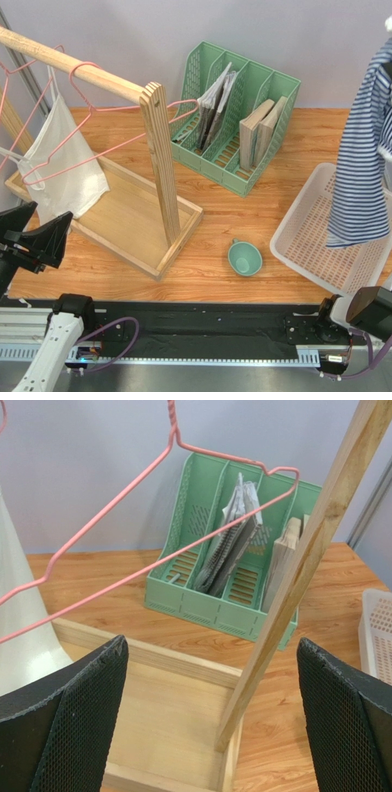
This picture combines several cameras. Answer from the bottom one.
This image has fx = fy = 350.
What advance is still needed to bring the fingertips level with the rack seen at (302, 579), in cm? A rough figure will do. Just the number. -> 15
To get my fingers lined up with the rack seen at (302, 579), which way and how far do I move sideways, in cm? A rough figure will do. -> 8 to the right
